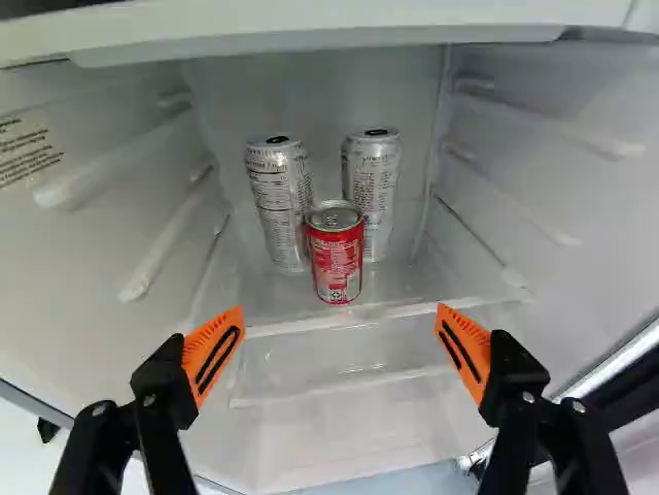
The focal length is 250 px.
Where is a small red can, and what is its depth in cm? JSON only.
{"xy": [335, 226], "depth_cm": 22.2}
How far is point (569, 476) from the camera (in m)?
0.09
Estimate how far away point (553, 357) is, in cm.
25.7
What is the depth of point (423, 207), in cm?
48.7
